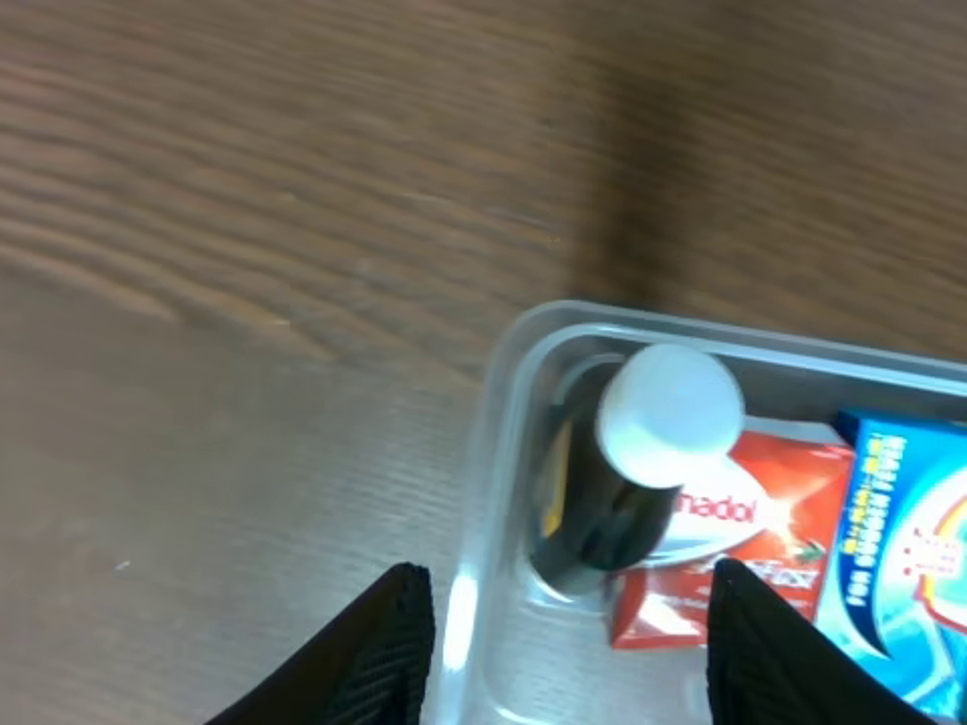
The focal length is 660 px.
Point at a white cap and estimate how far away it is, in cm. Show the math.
Position in the image: (671, 413)
Endpoints: (615, 468), (719, 364)
Apparent size = sqrt((719 - 615)^2 + (468 - 364)^2) = 147 px
Actual size ≈ 3.3 cm
Depth = focal length * actual size / apparent size = 660 * 3.3 / 147 = 14.8 cm
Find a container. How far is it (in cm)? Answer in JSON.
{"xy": [532, 667], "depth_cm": 26.3}
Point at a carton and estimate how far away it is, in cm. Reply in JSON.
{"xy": [935, 470], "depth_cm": 22.1}
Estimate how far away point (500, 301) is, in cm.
25.1
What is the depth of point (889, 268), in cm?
25.0
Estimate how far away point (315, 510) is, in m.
0.258
